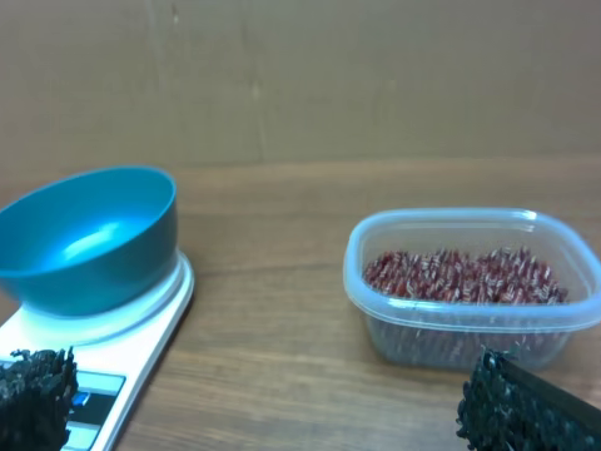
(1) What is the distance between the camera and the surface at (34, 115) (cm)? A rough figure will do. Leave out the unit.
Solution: 66
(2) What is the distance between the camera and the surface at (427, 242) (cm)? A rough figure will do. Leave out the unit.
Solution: 34
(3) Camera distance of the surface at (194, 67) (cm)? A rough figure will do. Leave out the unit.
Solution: 58
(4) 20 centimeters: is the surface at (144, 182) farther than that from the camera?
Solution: Yes.
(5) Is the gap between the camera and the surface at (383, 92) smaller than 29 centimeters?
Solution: No.
